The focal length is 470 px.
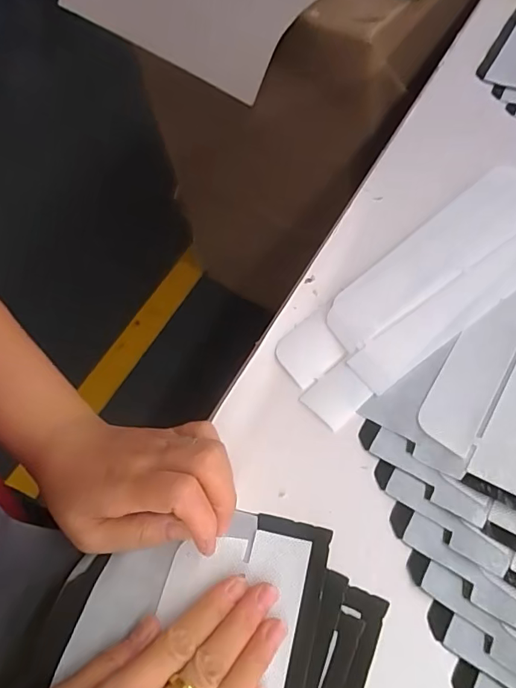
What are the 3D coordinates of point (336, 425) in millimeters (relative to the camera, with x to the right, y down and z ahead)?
(49, 51, 281)

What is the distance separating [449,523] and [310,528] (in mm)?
76

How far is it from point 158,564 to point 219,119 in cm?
83.9

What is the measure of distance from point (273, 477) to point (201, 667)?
100 mm

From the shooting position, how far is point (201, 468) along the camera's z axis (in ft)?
0.740

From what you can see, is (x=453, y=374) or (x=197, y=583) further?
(x=453, y=374)

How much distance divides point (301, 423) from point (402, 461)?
0.064 metres

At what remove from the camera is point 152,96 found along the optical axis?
1033 millimetres

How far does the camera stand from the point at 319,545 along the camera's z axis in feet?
0.799

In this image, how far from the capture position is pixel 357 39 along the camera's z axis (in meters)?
0.561

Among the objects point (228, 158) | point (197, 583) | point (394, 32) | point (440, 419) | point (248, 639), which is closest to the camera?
point (248, 639)

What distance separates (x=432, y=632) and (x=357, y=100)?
2.065 feet

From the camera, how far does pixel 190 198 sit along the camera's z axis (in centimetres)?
110.9

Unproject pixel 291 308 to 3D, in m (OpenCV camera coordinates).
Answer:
(0.025, -0.023, 0.327)

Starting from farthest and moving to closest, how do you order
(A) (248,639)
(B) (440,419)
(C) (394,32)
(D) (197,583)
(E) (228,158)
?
1. (E) (228,158)
2. (C) (394,32)
3. (B) (440,419)
4. (D) (197,583)
5. (A) (248,639)

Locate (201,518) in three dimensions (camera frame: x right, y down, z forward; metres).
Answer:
(-0.026, 0.084, 0.221)

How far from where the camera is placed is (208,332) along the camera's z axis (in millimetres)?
1250

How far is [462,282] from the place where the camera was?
31.9 centimetres

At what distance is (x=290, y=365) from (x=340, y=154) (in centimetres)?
54.2

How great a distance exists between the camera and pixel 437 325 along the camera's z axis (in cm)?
30.5

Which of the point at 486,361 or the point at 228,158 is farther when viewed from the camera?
the point at 228,158

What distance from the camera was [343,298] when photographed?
323 mm

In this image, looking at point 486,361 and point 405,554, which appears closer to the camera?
point 405,554
